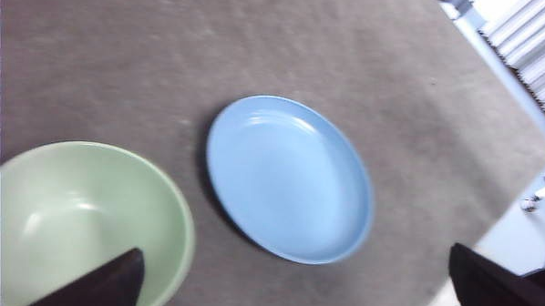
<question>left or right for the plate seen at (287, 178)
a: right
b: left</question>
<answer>b</answer>
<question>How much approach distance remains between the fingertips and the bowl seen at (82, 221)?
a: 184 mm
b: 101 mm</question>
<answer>a</answer>
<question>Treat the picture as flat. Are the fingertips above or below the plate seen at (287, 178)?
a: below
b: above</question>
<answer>a</answer>
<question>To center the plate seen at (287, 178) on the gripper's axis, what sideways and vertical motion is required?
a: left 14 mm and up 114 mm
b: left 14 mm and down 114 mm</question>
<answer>b</answer>
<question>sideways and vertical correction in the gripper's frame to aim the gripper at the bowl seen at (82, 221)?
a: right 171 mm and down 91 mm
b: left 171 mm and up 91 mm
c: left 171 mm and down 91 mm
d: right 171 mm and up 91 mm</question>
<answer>c</answer>
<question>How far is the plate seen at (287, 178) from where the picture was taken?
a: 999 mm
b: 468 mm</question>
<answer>b</answer>
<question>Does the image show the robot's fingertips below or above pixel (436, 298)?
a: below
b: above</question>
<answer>b</answer>
